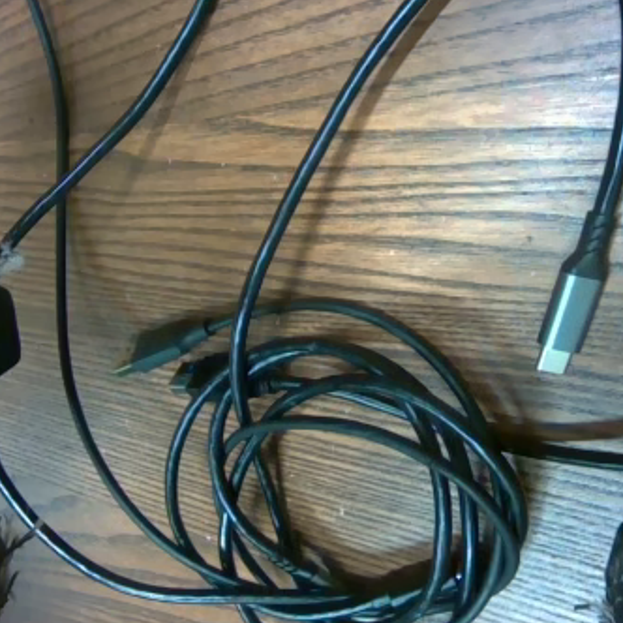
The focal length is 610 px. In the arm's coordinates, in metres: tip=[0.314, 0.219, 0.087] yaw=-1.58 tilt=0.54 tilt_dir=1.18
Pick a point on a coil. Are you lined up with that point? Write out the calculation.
Coil: at (490, 526)
Spot straight below the gripper: (475, 382)
Gap right in the picture: about 0.008 m
Gap up in the picture: about -0.040 m
Picture right, in the arm's axes = (cos(yaw), sin(yaw)) = (cos(-1.58), sin(-1.58)) = (-0.009, -1.000)
Picture up, in the arm's axes = (-sin(yaw), cos(yaw)) = (1.000, -0.009)
Move = gap right * picture right + gap up * picture up = 0.008 * (-0.009, -1.000) + (-0.040) * (1.000, -0.009) = (-0.040, -0.008) m
Goal = tip + move = (0.314, 0.219) + (-0.040, -0.008) = (0.274, 0.211) m
Length of the move = sqrt((-0.040)^2 + (-0.008)^2) = 0.041 m
Lined up (within 0.02 m)? 0.041 >= 0.02, so no
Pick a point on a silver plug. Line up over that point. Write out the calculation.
Silver plug: at (569, 316)
Spot straight below the gripper: (475, 382)
Gap right in the picture: about 0.024 m
Gap up in the picture: about 0.023 m
Picture right, in the arm's axes = (cos(yaw), sin(yaw)) = (cos(-1.58), sin(-1.58)) = (-0.009, -1.000)
Picture up, in the arm's axes = (-sin(yaw), cos(yaw)) = (1.000, -0.009)
Move = gap right * picture right + gap up * picture up = 0.024 * (-0.009, -1.000) + 0.023 * (1.000, -0.009) = (0.023, -0.024) m
Goal = tip + move = (0.314, 0.219) + (0.023, -0.024) = (0.337, 0.195) m
Length of the move = sqrt(0.023^2 + (-0.024)^2) = 0.033 m
Lined up before the move (within 0.02 m)? 0.033 >= 0.02, so no
